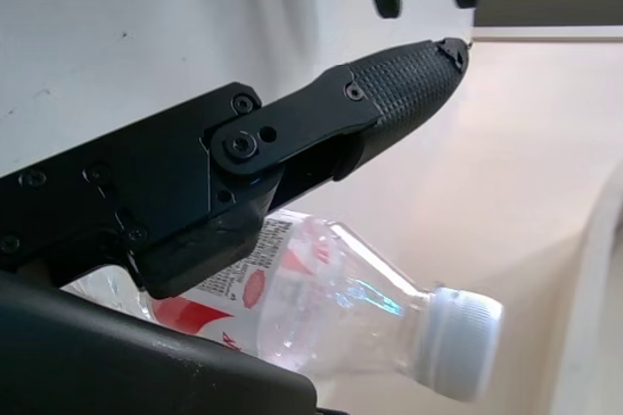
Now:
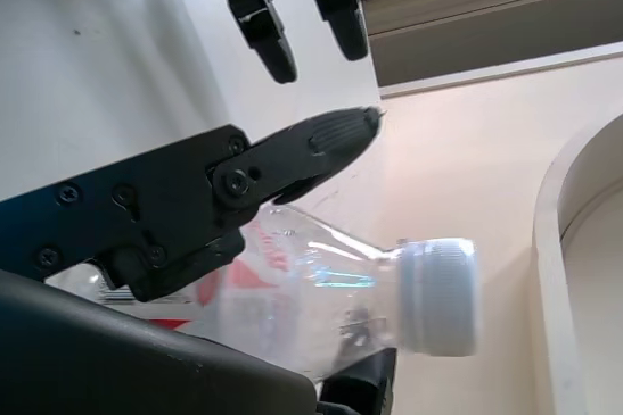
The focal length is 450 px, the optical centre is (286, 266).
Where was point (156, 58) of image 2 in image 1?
out of view
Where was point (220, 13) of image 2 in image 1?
out of view
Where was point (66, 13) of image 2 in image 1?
out of view
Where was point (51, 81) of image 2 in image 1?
out of view
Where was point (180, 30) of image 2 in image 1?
out of view
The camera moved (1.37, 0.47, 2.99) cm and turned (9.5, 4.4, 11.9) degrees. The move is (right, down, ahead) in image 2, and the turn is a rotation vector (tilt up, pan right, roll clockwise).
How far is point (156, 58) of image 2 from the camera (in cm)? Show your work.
Match in image 1: out of view, so can't triangulate
Depth by eye ~ 26.4 cm
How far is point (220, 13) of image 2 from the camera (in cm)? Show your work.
Match in image 1: out of view, so can't triangulate
Depth by eye ~ 32.8 cm
